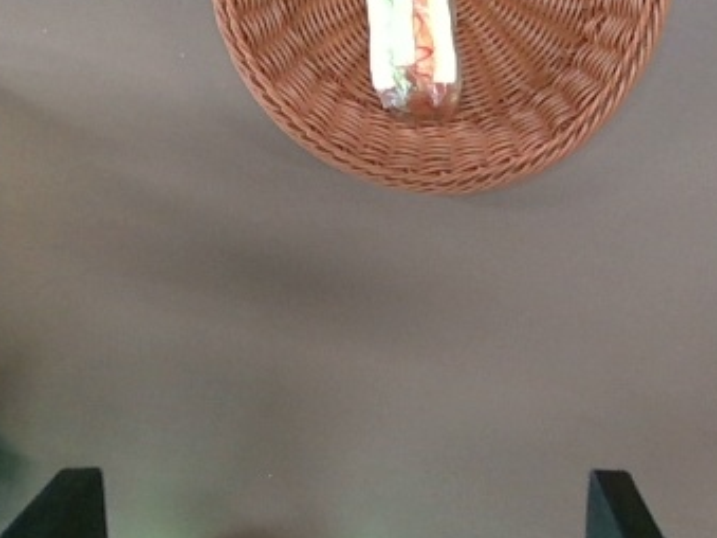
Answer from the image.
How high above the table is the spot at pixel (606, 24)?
2.4 centimetres.

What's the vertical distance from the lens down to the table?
59.5 centimetres.

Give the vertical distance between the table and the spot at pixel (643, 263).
0.0 centimetres.

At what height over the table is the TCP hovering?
45.5 centimetres.

